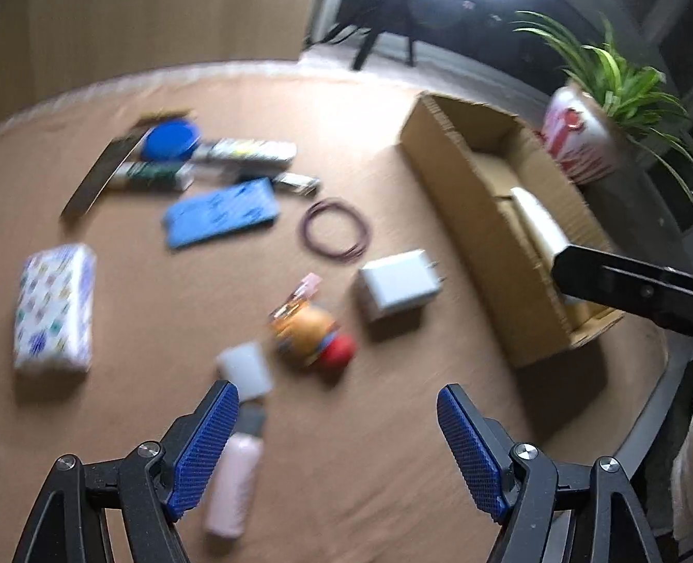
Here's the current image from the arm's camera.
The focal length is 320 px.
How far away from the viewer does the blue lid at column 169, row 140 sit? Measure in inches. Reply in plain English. The depth of the blue lid at column 169, row 140 is 8.7 inches.
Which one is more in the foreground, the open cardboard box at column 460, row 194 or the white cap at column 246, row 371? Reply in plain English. Depth-wise, of the open cardboard box at column 460, row 194 and the white cap at column 246, row 371, the nearer is the white cap.
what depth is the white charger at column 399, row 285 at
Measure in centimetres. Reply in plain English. The white charger at column 399, row 285 sits 20.3 centimetres from the camera.
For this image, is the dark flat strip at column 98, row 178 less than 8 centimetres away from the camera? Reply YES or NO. NO
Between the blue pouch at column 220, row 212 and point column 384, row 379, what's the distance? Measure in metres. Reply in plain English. The Euclidean distance from the blue pouch at column 220, row 212 to point column 384, row 379 measures 0.161 metres.
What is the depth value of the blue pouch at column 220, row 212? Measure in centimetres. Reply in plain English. The range from the camera to the blue pouch at column 220, row 212 is 21.1 centimetres.
